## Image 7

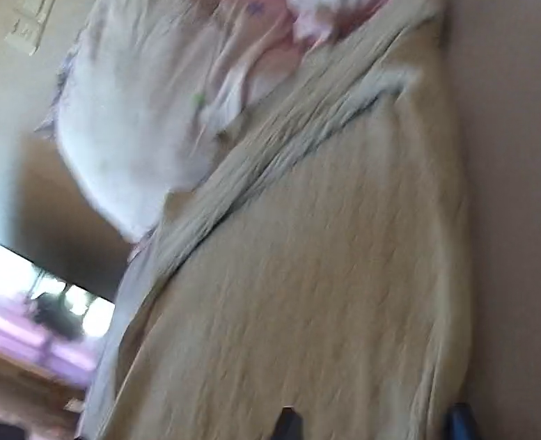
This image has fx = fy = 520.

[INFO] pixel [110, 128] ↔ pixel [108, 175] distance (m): 0.092
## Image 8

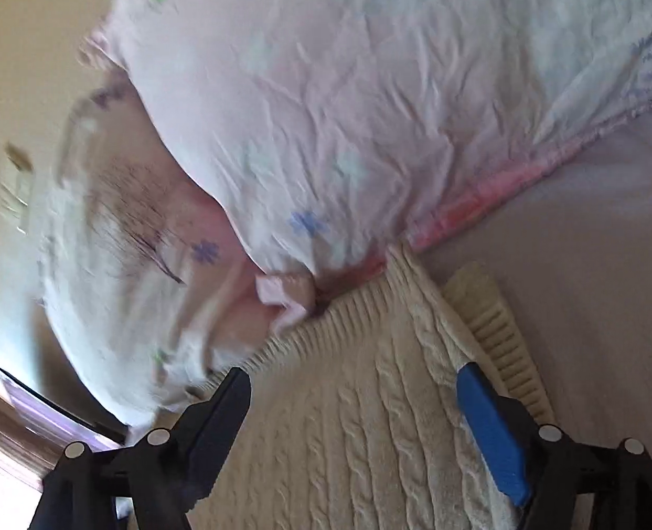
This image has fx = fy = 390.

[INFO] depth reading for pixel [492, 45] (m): 0.143
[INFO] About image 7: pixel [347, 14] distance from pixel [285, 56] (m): 0.080
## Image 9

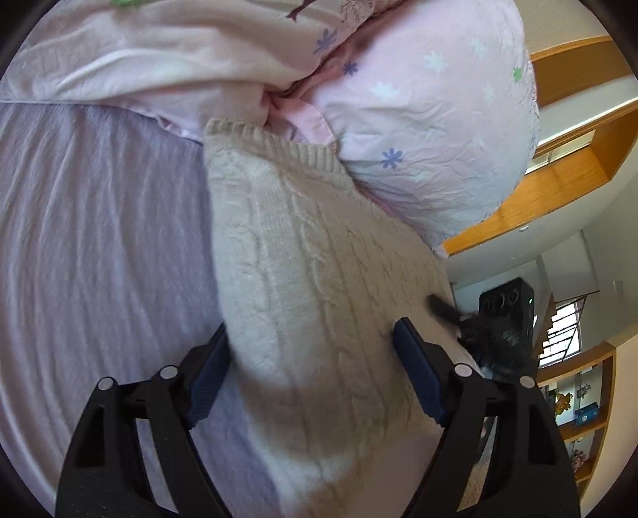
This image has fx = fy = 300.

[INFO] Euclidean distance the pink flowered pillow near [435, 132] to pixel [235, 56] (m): 0.208
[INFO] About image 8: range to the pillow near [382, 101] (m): 0.178
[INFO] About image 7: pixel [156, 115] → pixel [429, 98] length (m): 0.485
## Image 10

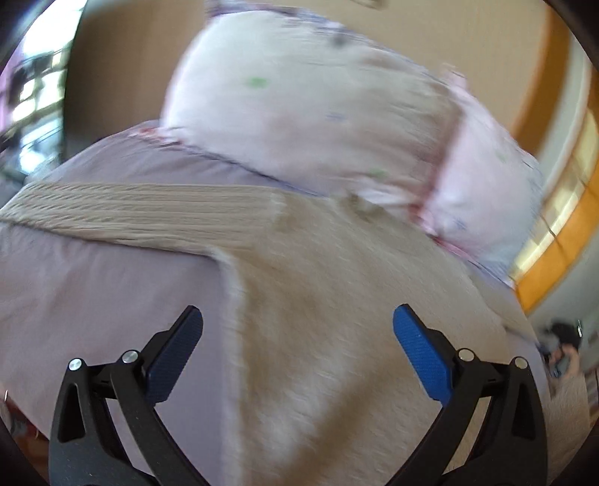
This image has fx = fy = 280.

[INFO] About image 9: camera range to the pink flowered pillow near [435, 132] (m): 0.237
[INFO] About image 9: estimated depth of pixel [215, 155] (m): 0.112
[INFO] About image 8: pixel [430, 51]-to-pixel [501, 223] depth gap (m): 0.039
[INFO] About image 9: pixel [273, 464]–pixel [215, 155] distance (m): 0.136
